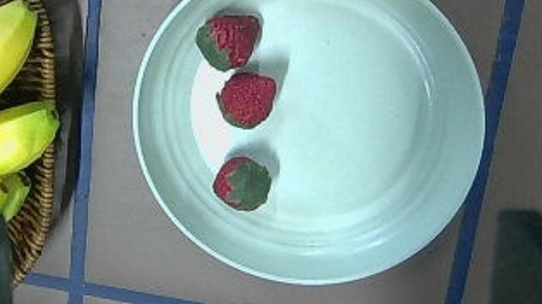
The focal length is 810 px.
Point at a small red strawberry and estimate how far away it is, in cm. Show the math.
Position in the image: (240, 183)
Endpoints: (219, 169), (266, 199)
Size in the image = √((266 − 219)² + (199 − 169)²) = 56 px
Actual size ≈ 3.2 cm
Distance = focal length × actual size / size in the image = 810 × 3.2 / 56 = 46.3 cm
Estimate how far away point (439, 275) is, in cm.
49.2
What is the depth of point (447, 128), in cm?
45.3
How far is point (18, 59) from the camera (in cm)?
43.8
